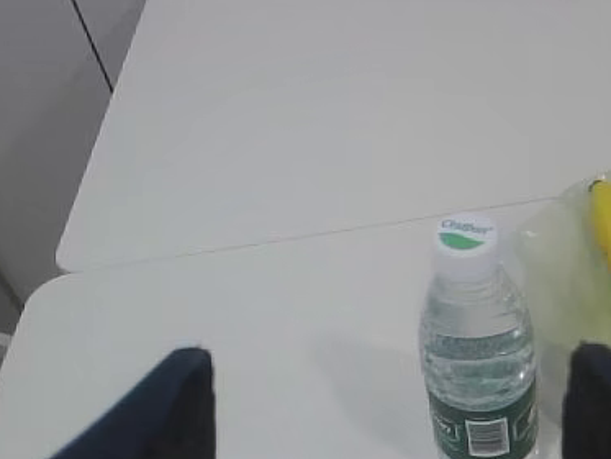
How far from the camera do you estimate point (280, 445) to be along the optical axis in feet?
1.662

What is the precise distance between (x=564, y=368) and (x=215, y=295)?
0.850ft

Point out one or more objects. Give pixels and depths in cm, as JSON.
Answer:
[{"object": "bottle", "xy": [479, 372], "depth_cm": 38.7}]

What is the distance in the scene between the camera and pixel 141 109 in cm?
83.9

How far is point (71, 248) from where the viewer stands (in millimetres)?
695

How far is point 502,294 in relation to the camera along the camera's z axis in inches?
14.64

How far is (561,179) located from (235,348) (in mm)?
285

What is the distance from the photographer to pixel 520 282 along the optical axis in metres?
0.531

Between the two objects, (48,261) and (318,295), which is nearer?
(318,295)

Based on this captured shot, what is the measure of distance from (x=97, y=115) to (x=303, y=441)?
88.7 centimetres

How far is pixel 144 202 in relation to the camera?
721 mm

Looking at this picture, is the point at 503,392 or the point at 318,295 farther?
the point at 318,295

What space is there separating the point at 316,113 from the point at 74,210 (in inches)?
9.28

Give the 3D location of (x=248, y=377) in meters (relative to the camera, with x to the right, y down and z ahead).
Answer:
(-0.038, 0.099, 0.551)

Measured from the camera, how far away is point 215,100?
82.3cm

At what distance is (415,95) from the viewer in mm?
755

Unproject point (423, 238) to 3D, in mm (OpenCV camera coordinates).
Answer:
(90, 7, 611)

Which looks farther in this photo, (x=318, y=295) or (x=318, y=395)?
(x=318, y=295)
